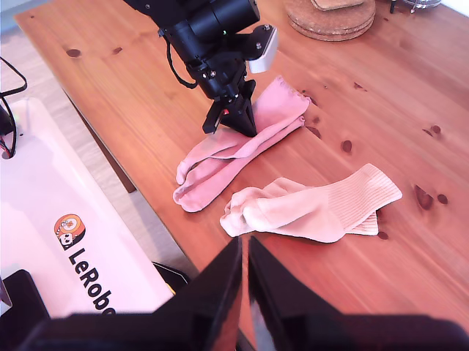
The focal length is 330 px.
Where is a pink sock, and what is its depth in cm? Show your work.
Position in the image: (319, 213)
Endpoints: (221, 224), (401, 194)
Apparent span = √((401 − 221)² + (224 − 194)²) = 182 px
Real span ≈ 23.6 cm
Depth = focal length × real span ÷ apparent span = 330 × 23.6 ÷ 182 = 42.8 cm
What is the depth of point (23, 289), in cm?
37.4
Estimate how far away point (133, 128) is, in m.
0.54
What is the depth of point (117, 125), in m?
0.55
